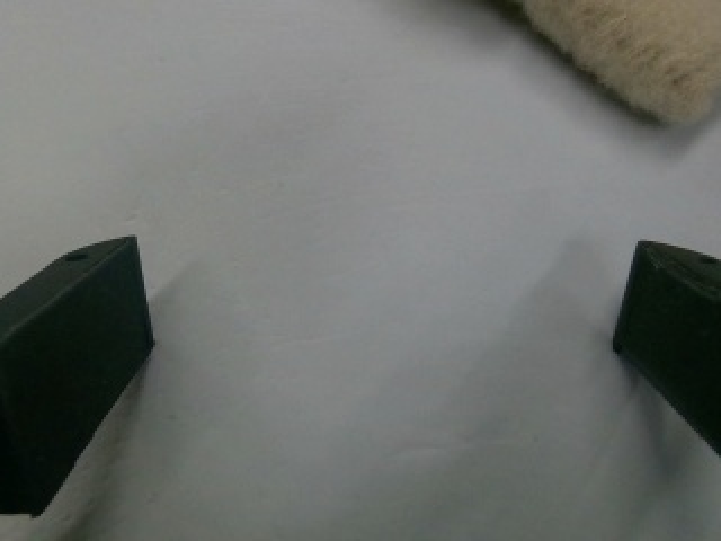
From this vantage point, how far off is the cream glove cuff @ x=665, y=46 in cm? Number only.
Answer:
11.6
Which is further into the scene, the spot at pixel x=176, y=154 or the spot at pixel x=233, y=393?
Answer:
spot at pixel x=176, y=154
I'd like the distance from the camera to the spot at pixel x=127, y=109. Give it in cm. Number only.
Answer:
11.9
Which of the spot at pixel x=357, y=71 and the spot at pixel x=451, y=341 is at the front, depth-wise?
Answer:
spot at pixel x=451, y=341
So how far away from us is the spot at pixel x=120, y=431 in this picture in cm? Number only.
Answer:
8.9
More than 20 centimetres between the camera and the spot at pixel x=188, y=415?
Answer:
No
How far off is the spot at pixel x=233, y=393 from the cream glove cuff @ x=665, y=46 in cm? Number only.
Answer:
12.5
